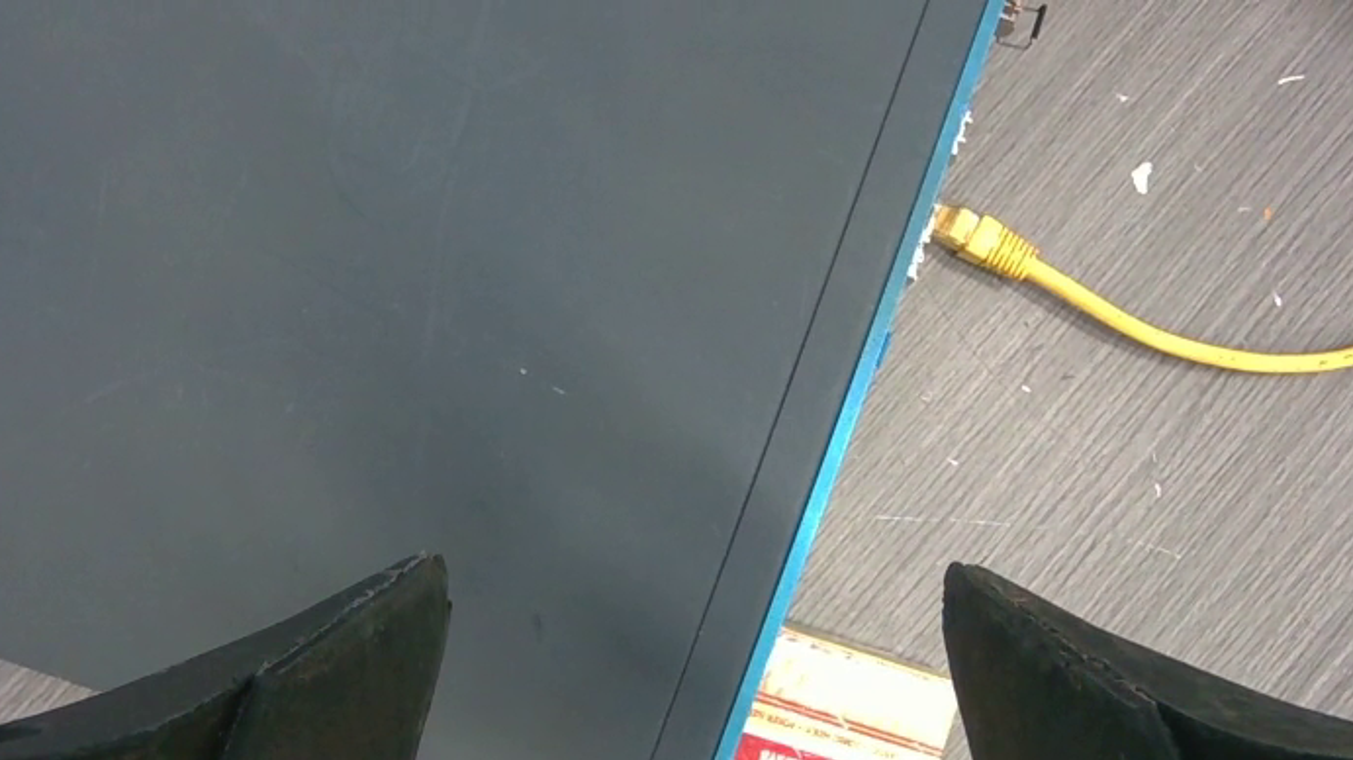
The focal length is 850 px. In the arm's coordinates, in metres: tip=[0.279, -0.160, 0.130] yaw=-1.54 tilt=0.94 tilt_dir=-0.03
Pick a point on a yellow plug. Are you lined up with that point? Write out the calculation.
Yellow plug: pixel (968, 234)
Spot straight below the gripper: (677, 563)
Gap right in the picture ≈ 0.092 m
Gap up in the picture ≈ 0.101 m
Picture right, in the arm's axes = (cos(yaw), sin(yaw)) = (cos(-1.54), sin(-1.54)) = (0.031, -1.000)
Picture up, in the arm's axes = (-sin(yaw), cos(yaw)) = (1.000, 0.031)
Move = gap right × picture right + gap up × picture up = 0.092 × (0.031, -1.000) + 0.101 × (1.000, 0.031) = (0.104, -0.089) m
New position = tip + move = (0.279, -0.160) + (0.104, -0.089) = (0.383, -0.249) m
Length of the move = √(0.104² + (-0.089)²) = 0.137 m
Lined up (within 0.02 m)? 0.137 ≥ 0.02, so no
